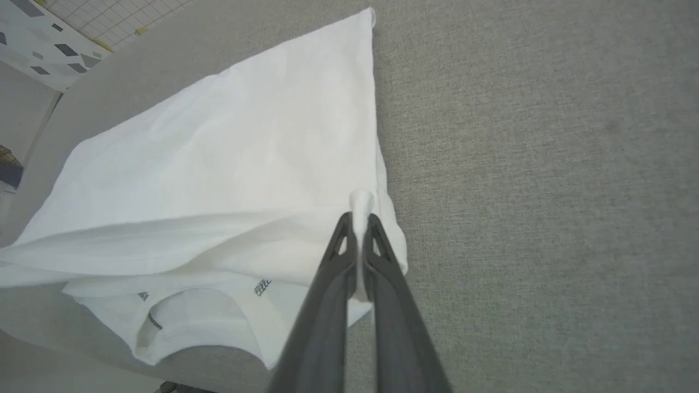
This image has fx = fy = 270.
Which one's nearer, point [617, 90] or point [129, 194]?
Point [617, 90].

How far is point [232, 96] from where the picture was taken?
21 cm.

From point [568, 188], how far is point [602, 254]?
3 cm.

What's the distance from my viewpoint to point [624, 42]?
14 cm.

Is the camera closer to point [286, 196] than to point [602, 254]? Yes or no?
No.

